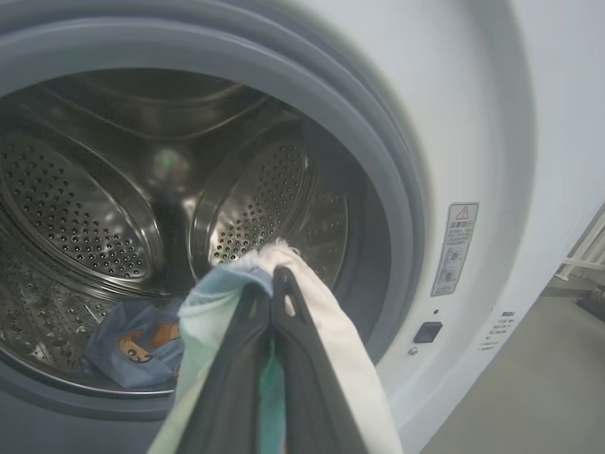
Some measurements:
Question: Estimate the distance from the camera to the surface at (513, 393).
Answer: Around 96.8 cm.

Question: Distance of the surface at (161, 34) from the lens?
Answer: Around 10.6 cm.

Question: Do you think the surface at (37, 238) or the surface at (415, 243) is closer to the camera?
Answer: The surface at (415, 243).

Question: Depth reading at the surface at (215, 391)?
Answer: Around 5.8 cm.

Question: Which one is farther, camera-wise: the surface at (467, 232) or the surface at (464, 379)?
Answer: The surface at (464, 379).

